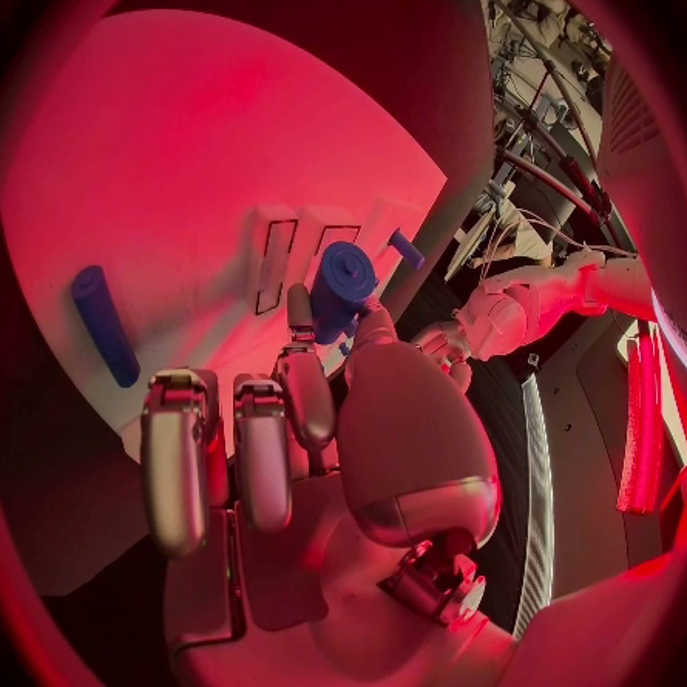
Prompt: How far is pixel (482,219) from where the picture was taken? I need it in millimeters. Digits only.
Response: 1307

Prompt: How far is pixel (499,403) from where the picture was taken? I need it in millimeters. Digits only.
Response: 1805

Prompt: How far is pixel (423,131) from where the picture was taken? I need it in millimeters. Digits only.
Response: 146

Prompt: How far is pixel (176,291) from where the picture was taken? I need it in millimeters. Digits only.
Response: 83

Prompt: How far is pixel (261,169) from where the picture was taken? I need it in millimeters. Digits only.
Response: 81

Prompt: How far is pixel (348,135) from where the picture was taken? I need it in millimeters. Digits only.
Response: 101

